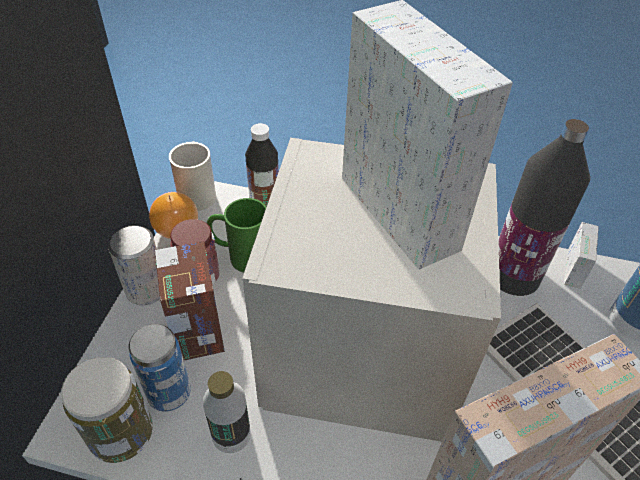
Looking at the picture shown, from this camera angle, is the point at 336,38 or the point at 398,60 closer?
the point at 398,60

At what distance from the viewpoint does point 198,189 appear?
1.050 meters

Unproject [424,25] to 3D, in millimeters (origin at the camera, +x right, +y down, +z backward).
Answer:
(97, -200, -549)

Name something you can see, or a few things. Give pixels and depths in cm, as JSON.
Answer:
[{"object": "box", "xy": [189, 299], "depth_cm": 77.4}, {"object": "jar", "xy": [160, 367], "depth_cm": 73.7}]

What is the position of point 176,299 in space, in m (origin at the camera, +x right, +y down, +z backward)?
(-0.187, 0.078, -0.767)

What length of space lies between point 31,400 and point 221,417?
464mm

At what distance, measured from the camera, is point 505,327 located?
911 mm

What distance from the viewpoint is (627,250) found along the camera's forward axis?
2.172m

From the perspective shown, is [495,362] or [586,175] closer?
[586,175]

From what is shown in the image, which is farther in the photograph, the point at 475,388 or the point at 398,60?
the point at 475,388

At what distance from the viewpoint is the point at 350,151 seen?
2.210 feet

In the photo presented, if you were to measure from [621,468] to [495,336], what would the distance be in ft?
0.771

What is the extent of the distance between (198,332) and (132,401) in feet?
0.491

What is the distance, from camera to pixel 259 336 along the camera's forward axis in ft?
2.249

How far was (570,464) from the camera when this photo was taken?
66.8 centimetres

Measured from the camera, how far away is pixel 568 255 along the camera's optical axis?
102.0cm

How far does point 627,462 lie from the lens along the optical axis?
76.9 centimetres

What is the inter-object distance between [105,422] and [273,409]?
0.229 metres
